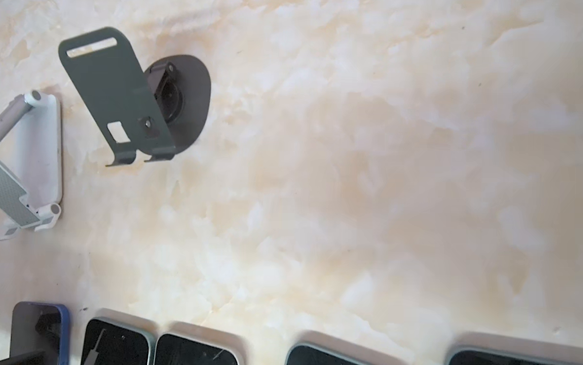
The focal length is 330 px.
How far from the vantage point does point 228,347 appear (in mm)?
206

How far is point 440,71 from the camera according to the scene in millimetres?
221

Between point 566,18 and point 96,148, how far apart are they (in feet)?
1.121

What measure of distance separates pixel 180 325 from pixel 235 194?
3.98 inches

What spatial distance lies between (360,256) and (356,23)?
0.481 ft

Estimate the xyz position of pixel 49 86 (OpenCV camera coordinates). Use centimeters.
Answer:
(-26.0, -9.6, 33.2)

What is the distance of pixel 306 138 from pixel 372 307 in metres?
0.112

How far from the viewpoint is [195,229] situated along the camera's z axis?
0.243 m

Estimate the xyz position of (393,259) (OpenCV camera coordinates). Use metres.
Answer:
(0.059, 0.044, 0.201)

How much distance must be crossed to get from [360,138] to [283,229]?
0.243 ft

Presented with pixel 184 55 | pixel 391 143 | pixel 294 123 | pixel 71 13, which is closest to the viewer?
pixel 391 143

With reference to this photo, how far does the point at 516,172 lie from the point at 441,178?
35 millimetres

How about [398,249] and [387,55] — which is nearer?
[398,249]

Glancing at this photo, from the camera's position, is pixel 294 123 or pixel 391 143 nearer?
pixel 391 143

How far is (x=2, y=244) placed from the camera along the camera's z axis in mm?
305

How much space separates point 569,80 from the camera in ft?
0.660

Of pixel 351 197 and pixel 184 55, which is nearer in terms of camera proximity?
pixel 351 197

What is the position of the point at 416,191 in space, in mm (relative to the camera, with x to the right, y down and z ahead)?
(72, 6, 207)

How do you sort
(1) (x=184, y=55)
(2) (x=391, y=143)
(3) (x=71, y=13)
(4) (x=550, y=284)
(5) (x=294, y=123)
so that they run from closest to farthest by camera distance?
(4) (x=550, y=284) → (2) (x=391, y=143) → (5) (x=294, y=123) → (1) (x=184, y=55) → (3) (x=71, y=13)

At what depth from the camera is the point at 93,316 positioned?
0.829ft

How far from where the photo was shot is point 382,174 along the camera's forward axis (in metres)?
0.215

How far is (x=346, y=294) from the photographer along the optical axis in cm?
20.3

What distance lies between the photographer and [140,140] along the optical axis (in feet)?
0.778
